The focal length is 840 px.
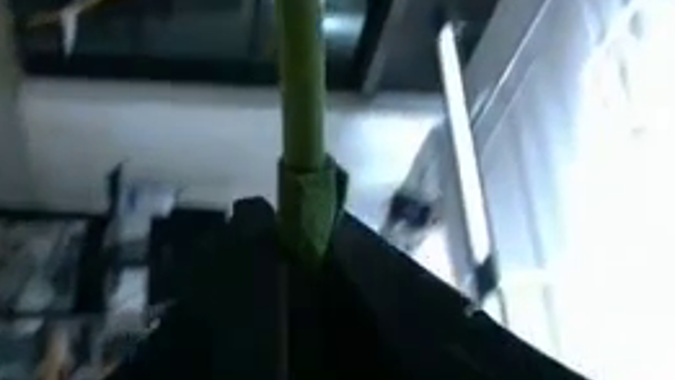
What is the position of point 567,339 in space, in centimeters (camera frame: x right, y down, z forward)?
(97.9, 63.7, 389.1)

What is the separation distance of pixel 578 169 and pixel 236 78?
2.002 m

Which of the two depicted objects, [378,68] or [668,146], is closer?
[668,146]

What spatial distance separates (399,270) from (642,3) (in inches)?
144.71

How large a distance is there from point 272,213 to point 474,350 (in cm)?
3.7

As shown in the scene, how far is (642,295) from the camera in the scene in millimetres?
3368

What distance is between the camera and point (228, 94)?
4.858m

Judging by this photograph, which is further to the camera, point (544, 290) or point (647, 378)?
point (544, 290)

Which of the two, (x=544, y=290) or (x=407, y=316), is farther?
(x=544, y=290)

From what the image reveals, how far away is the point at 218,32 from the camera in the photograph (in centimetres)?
466.0

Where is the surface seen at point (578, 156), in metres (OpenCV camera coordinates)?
(1.044, -0.161, 3.866)

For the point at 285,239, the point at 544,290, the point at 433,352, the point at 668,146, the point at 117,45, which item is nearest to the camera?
the point at 433,352

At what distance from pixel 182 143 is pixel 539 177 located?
209.0cm

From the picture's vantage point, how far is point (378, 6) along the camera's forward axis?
15.015 ft

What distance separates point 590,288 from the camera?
146.14 inches

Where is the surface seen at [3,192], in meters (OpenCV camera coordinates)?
(-2.014, 0.024, 4.863)

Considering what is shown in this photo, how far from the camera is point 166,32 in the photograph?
464.0 cm

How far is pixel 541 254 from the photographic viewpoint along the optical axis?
4.119m

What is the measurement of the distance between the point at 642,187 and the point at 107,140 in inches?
117.90

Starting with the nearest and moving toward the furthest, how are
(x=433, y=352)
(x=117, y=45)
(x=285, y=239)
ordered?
(x=433, y=352) < (x=285, y=239) < (x=117, y=45)

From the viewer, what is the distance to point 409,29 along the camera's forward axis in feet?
15.296

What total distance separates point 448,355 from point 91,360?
142.05 inches

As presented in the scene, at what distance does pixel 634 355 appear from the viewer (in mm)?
3418
